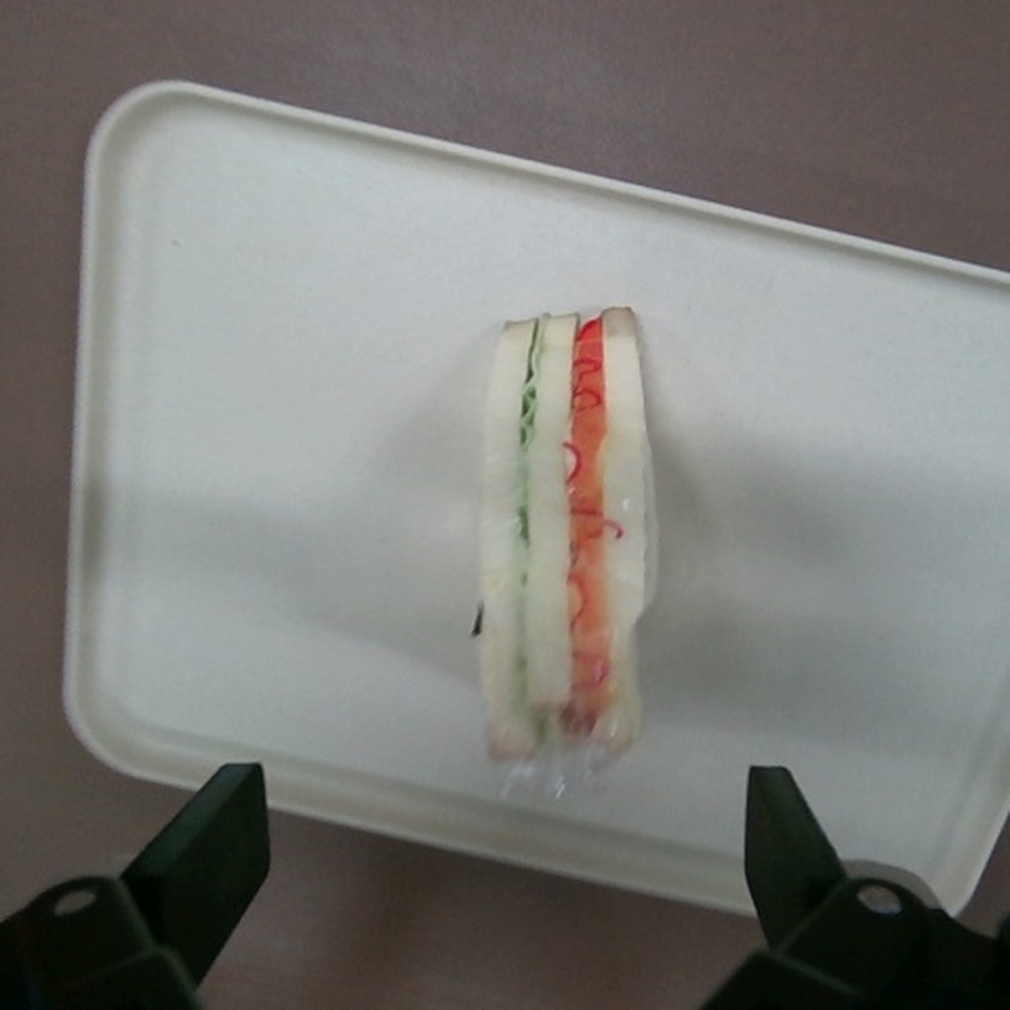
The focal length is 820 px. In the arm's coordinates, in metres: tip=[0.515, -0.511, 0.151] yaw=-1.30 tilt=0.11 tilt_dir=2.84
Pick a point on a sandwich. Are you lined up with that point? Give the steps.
Sandwich: at (571, 535)
Going straight down, the gripper lands at: (547, 624)
Gap right in the image ≈ 0.007 m
Gap up in the image ≈ 0.026 m
Image right, in the arm's axes = (cos(yaw), sin(yaw)) = (cos(-1.30), sin(-1.30)) = (0.267, -0.964)
Image up, in the arm's axes = (-sin(yaw), cos(yaw)) = (0.964, 0.267)
Move = gap right × image right + gap up × image up = 0.007 × (0.267, -0.964) + 0.026 × (0.964, 0.267) = (0.027, 0.000) m
New position = tip + move = (0.515, -0.511) + (0.027, 0.000) = (0.542, -0.511) m
Length of the move = √(0.027² + 0.000²) = 0.027 m
Lined up (within 0.02 m)? 0.027 ≥ 0.02, so no
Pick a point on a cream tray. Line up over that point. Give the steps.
Cream tray: at (274, 379)
Going straight down, the gripper lands at: (547, 624)
Gap right in the image ≈ -0.103 m
Gap up in the image ≈ 0.067 m
Image right, in the arm's axes = (cos(yaw), sin(yaw)) = (cos(-1.30), sin(-1.30)) = (0.267, -0.964)
Image up, in the arm's axes = (-sin(yaw), cos(yaw)) = (0.964, 0.267)
Move = gap right × image right + gap up × image up = -0.103 × (0.267, -0.964) + 0.067 × (0.964, 0.267) = (0.037, 0.117) m
New position = tip + move = (0.515, -0.511) + (0.037, 0.117) = (0.552, -0.394) m
Length of the move = √(0.037² + 0.117²) = 0.123 m
Lined up already (within 0.02 m)? 0.123 ≥ 0.02, so no
